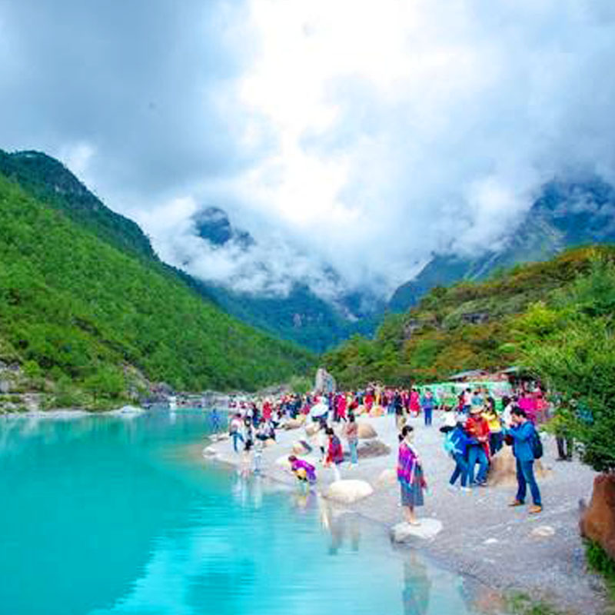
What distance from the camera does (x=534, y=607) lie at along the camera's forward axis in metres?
10.7

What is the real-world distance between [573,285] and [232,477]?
177 ft

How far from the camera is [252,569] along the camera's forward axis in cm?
1410

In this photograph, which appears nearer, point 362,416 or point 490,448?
point 490,448

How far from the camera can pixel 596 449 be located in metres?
10.3

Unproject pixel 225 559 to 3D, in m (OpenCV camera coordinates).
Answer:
(-1.75, 5.39, 14.95)

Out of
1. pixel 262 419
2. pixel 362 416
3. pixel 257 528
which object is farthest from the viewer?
pixel 362 416

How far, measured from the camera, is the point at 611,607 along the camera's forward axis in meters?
10.0

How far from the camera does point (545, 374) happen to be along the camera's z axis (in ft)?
38.0

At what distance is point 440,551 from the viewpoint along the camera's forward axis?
14.4m

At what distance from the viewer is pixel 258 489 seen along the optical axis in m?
24.5

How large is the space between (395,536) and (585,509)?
15.1 feet

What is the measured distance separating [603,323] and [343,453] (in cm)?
1700

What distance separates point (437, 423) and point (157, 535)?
2465 cm

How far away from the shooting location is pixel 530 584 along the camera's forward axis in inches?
458

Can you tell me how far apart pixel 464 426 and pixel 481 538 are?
193 inches

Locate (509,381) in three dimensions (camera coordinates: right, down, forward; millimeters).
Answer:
(13906, 5112, 48094)

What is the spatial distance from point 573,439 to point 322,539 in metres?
7.20

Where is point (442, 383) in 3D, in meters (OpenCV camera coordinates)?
(12.55, 7.05, 64.94)

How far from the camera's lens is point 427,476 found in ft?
71.5

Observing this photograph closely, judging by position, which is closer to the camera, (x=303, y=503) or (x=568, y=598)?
(x=568, y=598)

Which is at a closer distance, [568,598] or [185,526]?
[568,598]

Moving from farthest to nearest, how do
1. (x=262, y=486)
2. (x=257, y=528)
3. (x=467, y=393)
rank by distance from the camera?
(x=467, y=393)
(x=262, y=486)
(x=257, y=528)
